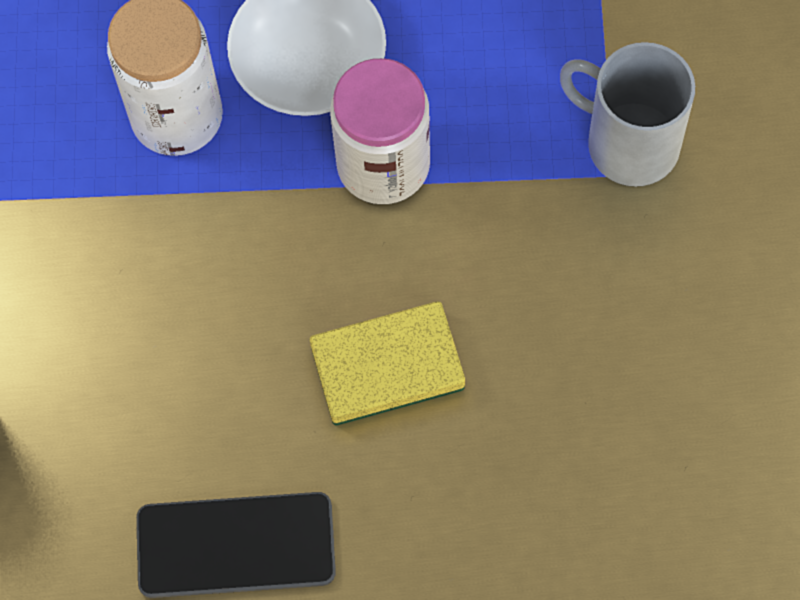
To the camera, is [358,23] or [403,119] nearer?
[403,119]

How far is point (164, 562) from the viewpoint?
1.659 meters

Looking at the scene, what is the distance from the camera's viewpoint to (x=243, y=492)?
168.6cm

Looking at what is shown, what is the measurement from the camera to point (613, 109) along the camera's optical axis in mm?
1794

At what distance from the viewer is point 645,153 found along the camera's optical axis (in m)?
1.710

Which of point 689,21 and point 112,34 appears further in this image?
point 689,21

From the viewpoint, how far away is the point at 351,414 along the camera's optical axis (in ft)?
5.535

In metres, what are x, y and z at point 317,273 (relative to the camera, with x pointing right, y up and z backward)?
(-0.070, 0.022, -1.752)

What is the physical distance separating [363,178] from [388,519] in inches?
11.15

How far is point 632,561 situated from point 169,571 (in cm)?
37.1

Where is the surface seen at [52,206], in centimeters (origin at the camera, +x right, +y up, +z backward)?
(-29.9, 8.0, -177.9)

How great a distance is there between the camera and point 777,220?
1.761 meters

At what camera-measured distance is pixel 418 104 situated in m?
1.662

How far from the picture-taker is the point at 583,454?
1.692 m

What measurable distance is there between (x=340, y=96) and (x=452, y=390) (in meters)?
0.258

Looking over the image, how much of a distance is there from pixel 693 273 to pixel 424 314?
233 mm

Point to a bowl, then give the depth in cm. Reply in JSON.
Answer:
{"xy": [301, 49], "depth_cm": 182.0}

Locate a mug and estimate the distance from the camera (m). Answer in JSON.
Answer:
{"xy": [638, 100], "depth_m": 1.789}
